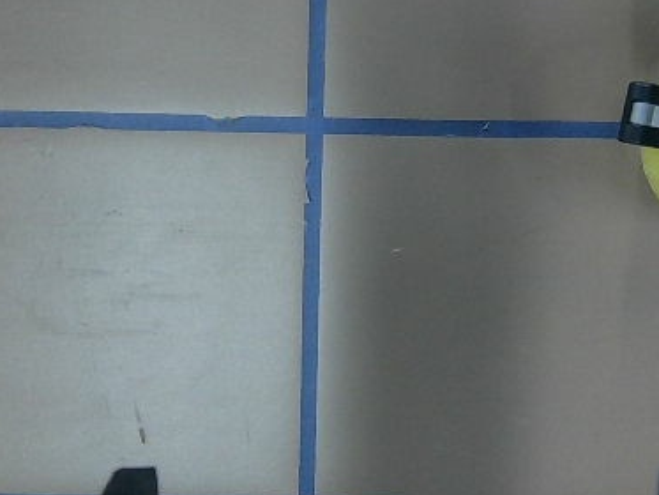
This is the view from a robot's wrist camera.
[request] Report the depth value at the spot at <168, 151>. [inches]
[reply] 19.0
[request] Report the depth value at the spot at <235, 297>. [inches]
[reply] 19.6
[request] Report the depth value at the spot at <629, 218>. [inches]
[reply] 19.2
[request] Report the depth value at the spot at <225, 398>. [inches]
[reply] 20.1
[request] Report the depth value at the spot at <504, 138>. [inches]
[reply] 18.9
